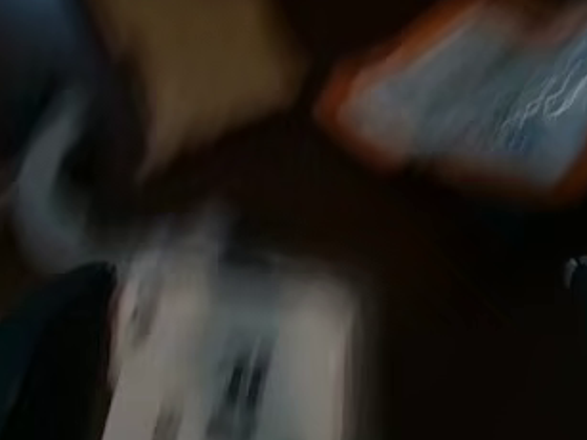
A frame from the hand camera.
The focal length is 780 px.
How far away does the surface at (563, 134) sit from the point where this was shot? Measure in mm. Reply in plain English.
The surface at (563, 134) appears at a camera distance of 149 mm.

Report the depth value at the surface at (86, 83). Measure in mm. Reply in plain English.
The surface at (86, 83) has a depth from the camera of 201 mm.

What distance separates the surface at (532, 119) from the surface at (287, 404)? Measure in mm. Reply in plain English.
Between the surface at (532, 119) and the surface at (287, 404), the distance is 74 mm.

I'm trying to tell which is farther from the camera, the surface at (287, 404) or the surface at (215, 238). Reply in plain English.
Between the surface at (287, 404) and the surface at (215, 238), the greater distance from the camera belongs to the surface at (215, 238).

